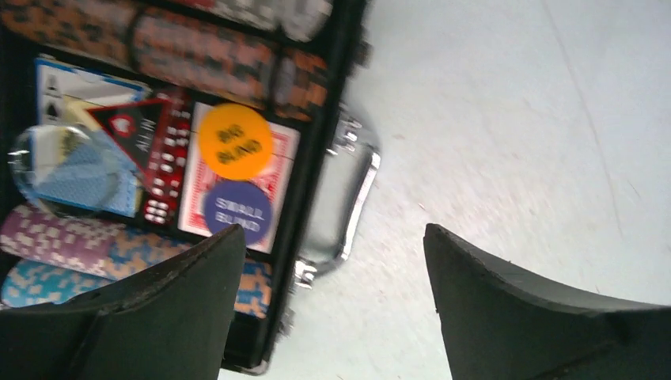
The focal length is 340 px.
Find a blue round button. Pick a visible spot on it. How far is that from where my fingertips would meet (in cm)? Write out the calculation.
Where the fingertips would meet: at (333, 232), depth ≈ 14.9 cm
Blue round button: at (236, 201), depth ≈ 22.7 cm
Forward = object depth − fingertip depth = 22.7 − 14.9 = 7.8 cm
Right of the fingertips ≈ -6.6 cm
Down from the fingertips ≈ -1.1 cm
Straight-line distance = √(forward² + right² + down²) = √(7.8² + (-6.6)² + (-1.1)²) = 10.3 cm
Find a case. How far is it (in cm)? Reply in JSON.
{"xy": [336, 162], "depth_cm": 24.4}
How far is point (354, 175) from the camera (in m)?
0.246
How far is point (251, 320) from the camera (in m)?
0.256
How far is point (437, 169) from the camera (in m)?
0.246
